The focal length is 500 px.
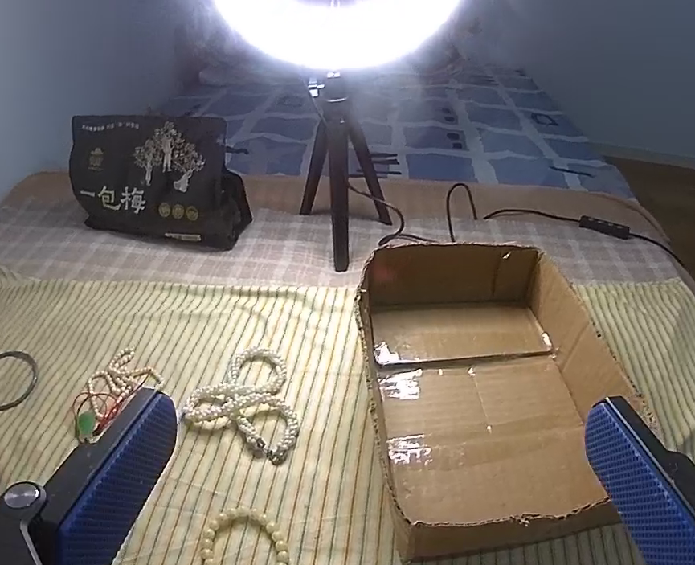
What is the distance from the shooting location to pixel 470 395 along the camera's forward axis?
0.38 meters

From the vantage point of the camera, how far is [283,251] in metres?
0.56

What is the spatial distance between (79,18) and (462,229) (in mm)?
796

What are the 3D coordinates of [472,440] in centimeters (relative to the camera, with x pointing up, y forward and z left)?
(-11.6, 34.1, -9.0)

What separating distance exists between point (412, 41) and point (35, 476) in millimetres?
507

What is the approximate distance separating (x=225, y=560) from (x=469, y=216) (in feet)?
1.62

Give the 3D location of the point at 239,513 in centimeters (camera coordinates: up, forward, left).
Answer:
(-15.4, 29.9, 7.3)

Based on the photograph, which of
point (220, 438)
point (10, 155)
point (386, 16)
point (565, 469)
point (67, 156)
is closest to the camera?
point (565, 469)

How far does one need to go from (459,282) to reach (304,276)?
159 millimetres

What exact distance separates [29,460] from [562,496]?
396mm

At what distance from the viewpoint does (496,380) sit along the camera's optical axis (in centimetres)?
38.6

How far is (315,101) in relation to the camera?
1.618ft

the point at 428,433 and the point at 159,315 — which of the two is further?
the point at 159,315

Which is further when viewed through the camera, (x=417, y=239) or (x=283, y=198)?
(x=283, y=198)

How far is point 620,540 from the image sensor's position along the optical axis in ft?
0.86

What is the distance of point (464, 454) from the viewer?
0.33 m

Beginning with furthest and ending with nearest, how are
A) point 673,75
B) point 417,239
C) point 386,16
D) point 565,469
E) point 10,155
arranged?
point 673,75
point 10,155
point 417,239
point 386,16
point 565,469

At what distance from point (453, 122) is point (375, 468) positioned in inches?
32.76

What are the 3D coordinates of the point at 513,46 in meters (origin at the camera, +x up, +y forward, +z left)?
(0.840, 1.556, -0.586)

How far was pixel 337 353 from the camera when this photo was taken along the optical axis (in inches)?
16.65

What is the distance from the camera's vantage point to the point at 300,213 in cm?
62.5

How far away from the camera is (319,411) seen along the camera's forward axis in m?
0.37

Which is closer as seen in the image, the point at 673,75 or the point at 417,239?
the point at 417,239
